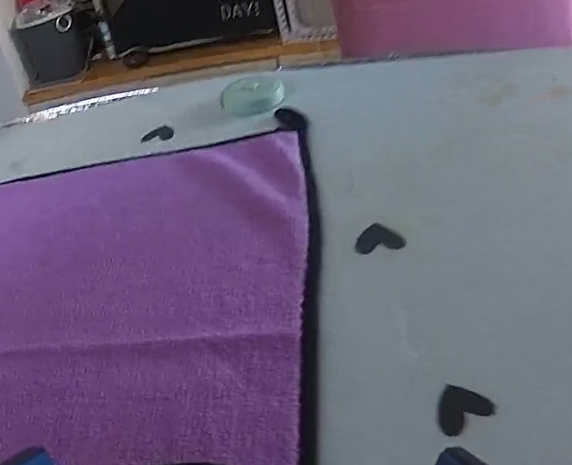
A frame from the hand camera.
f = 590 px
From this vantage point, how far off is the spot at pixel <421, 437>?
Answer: 21.6cm
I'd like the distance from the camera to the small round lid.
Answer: 45.9cm
